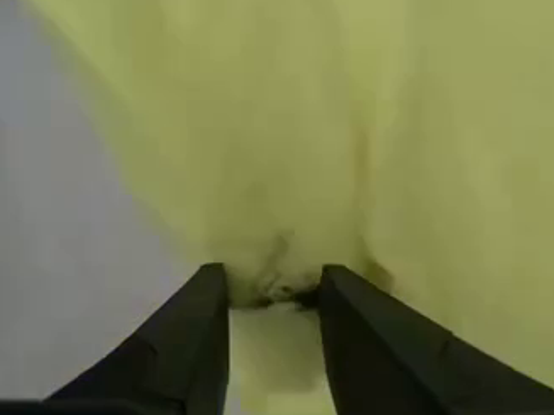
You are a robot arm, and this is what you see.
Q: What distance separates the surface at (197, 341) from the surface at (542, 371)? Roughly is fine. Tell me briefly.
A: They're about 12 cm apart.
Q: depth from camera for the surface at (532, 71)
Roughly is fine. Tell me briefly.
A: The surface at (532, 71) sits about 17 cm away.
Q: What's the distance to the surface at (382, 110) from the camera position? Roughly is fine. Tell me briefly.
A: Somewhere near 17 cm.
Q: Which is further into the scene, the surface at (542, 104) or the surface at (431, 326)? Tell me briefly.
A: The more distant is the surface at (542, 104).
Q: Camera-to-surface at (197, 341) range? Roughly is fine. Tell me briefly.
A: Around 7 cm.
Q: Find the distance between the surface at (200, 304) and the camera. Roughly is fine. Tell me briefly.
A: 8 cm.
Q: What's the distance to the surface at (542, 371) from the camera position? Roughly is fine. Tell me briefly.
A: 16 cm, roughly.
